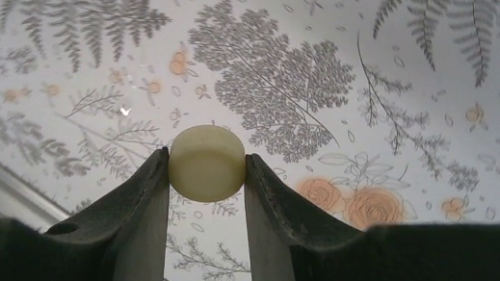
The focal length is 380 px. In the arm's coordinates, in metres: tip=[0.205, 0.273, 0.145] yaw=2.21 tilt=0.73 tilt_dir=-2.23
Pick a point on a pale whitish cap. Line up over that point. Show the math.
Pale whitish cap: at (207, 166)
Spot straight below the gripper: (208, 159)
Error right in the picture ~ 0.003 m
Error up in the picture ~ 0.002 m
Picture right, in the arm's axes = (cos(yaw), sin(yaw)) = (cos(2.21), sin(2.21)) = (-0.597, 0.803)
Picture up, in the arm's axes = (-sin(yaw), cos(yaw)) = (-0.803, -0.597)
Move = error right * picture right + error up * picture up = 0.003 * (-0.597, 0.803) + 0.002 * (-0.803, -0.597) = (-0.003, 0.001) m
New position = tip + move = (0.205, 0.273) + (-0.003, 0.001) = (0.202, 0.274) m
Distance to move = sqrt((-0.003)**2 + 0.001**2) = 0.003 m
Already lined up (within 0.02 m)? 0.003 < 0.02, so yes
